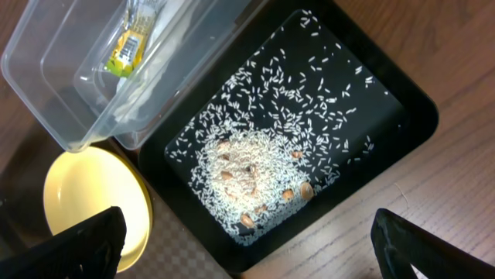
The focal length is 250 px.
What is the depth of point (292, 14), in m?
0.27
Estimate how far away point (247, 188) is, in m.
0.30
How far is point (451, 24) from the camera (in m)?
0.23
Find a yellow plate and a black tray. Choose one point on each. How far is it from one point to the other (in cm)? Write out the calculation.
Yellow plate: at (91, 183), depth ≈ 36.7 cm
Black tray: at (411, 121), depth ≈ 24.6 cm
Difference in the image plane ≈ 39.9 cm
Depth difference = 36.7 - 24.6 = 12.1 cm
Distance = √(difference in the image plane² + depth difference²) = √(39.9² + 12.1²) = 41.7 cm
